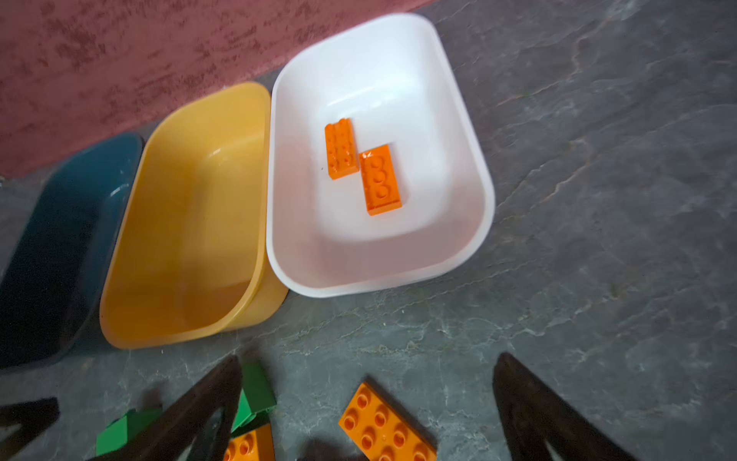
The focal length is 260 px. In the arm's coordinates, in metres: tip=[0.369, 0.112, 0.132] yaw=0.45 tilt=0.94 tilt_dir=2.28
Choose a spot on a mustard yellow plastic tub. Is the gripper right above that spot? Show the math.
Mustard yellow plastic tub: at (193, 282)
Where the gripper would land: (412, 360)
Gap right in the picture: about -0.233 m
Gap up in the picture: about 0.070 m
Picture right, in the arm's axes = (cos(yaw), sin(yaw)) = (cos(0.45), sin(0.45)) = (0.900, 0.435)
Picture up, in the arm's axes = (-sin(yaw), cos(yaw)) = (-0.435, 0.900)
Move = gap right * picture right + gap up * picture up = -0.233 * (0.900, 0.435) + 0.070 * (-0.435, 0.900) = (-0.240, -0.038) m
Goal = tip + move = (0.369, 0.112) + (-0.240, -0.038) = (0.129, 0.074) m
Length of the move = sqrt((-0.240)^2 + (-0.038)^2) = 0.243 m
Lined up (within 0.02 m)? 0.243 >= 0.02, so no
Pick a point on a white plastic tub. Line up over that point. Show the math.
White plastic tub: at (374, 75)
Where the gripper would land: (412, 360)
Gap right in the picture: about -0.017 m
Gap up in the picture: about 0.273 m
Picture right, in the arm's axes = (cos(yaw), sin(yaw)) = (cos(0.45), sin(0.45)) = (0.900, 0.435)
Picture up, in the arm's axes = (-sin(yaw), cos(yaw)) = (-0.435, 0.900)
Move = gap right * picture right + gap up * picture up = -0.017 * (0.900, 0.435) + 0.273 * (-0.435, 0.900) = (-0.134, 0.238) m
Goal = tip + move = (0.369, 0.112) + (-0.134, 0.238) = (0.235, 0.350) m
Length of the move = sqrt((-0.134)^2 + 0.238^2) = 0.273 m
Lined up to begin with (within 0.02 m)? 0.273 >= 0.02, so no
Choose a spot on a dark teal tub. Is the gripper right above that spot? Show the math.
Dark teal tub: at (60, 271)
Where the gripper would land: (412, 360)
Gap right in the picture: about -0.422 m
Gap up in the picture: about 0.090 m
Picture right, in the arm's axes = (cos(yaw), sin(yaw)) = (cos(0.45), sin(0.45)) = (0.900, 0.435)
Picture up, in the arm's axes = (-sin(yaw), cos(yaw)) = (-0.435, 0.900)
Move = gap right * picture right + gap up * picture up = -0.422 * (0.900, 0.435) + 0.090 * (-0.435, 0.900) = (-0.419, -0.103) m
Goal = tip + move = (0.369, 0.112) + (-0.419, -0.103) = (-0.050, 0.009) m
Length of the move = sqrt((-0.419)^2 + (-0.103)^2) = 0.431 m
Lined up (within 0.02 m)? 0.431 >= 0.02, so no
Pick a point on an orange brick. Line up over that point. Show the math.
Orange brick: at (339, 131)
Where the gripper would land: (412, 360)
Gap right in the picture: about -0.061 m
Gap up in the picture: about 0.213 m
Picture right, in the arm's axes = (cos(yaw), sin(yaw)) = (cos(0.45), sin(0.45)) = (0.900, 0.435)
Picture up, in the arm's axes = (-sin(yaw), cos(yaw)) = (-0.435, 0.900)
Move = gap right * picture right + gap up * picture up = -0.061 * (0.900, 0.435) + 0.213 * (-0.435, 0.900) = (-0.148, 0.165) m
Goal = tip + move = (0.369, 0.112) + (-0.148, 0.165) = (0.221, 0.277) m
Length of the move = sqrt((-0.148)^2 + 0.165^2) = 0.222 m
Lined up to begin with (within 0.02 m)? 0.222 >= 0.02, so no
